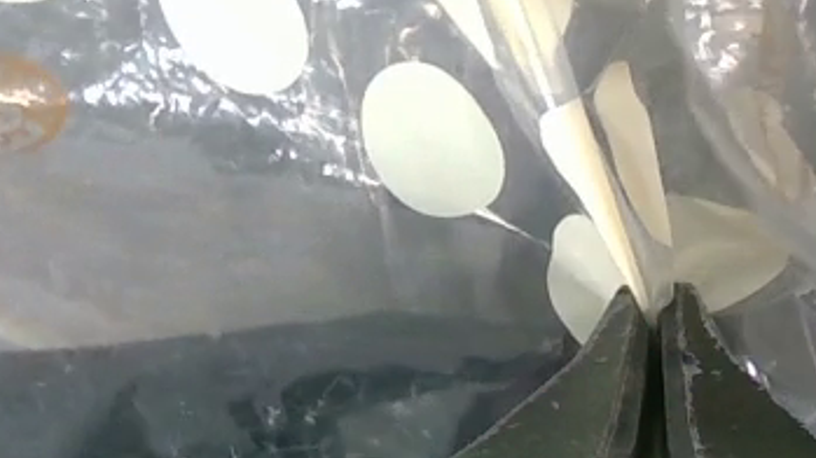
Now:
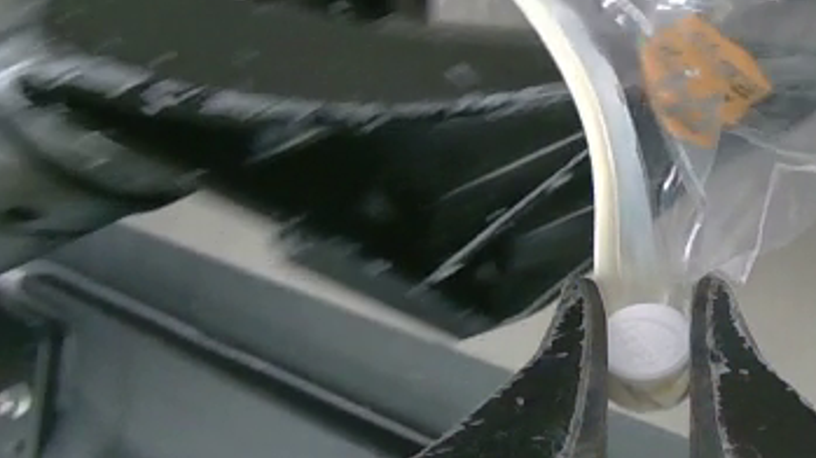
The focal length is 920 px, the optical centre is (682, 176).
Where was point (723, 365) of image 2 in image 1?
on the gripper
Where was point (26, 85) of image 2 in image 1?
out of view
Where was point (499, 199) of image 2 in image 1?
moved
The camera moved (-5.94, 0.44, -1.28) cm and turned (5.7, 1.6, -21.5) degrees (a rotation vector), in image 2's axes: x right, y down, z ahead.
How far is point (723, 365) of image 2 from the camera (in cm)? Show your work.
Same point in image 1: it moves with the camera, so can't triangulate
Depth ≈ 11.0 cm
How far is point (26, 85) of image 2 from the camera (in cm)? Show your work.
Same point in image 1: out of view, so can't triangulate
Depth ≈ 10.4 cm
